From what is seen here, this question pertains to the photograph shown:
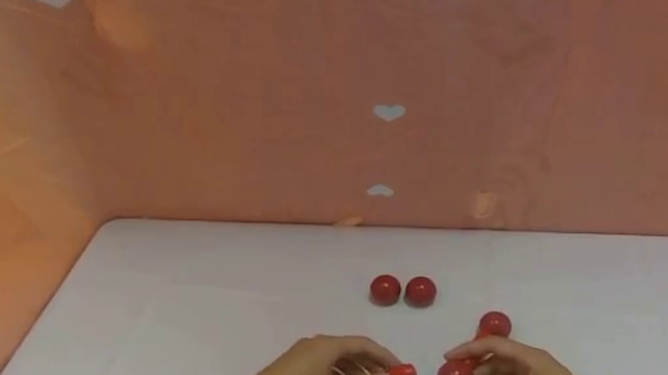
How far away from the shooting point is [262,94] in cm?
61.4

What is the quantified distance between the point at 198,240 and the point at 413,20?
432mm

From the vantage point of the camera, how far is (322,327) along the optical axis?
66.4 centimetres

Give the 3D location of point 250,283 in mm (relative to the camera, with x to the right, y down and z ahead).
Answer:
(-92, 122, 719)

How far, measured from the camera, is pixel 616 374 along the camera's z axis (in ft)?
1.891

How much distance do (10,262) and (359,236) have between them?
374 millimetres

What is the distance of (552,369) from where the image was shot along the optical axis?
51.8 cm

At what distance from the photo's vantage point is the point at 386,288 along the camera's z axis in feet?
2.238

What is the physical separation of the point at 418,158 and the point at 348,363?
24.7 cm

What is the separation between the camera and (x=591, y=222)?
28.62 inches

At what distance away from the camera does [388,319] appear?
66.5 centimetres

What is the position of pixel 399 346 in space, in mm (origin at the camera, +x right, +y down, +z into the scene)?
(68, 183, 631)

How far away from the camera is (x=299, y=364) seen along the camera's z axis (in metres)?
0.502

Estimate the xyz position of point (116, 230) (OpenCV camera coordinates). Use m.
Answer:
(-0.274, 0.062, 0.829)

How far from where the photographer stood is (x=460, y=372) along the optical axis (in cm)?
57.2
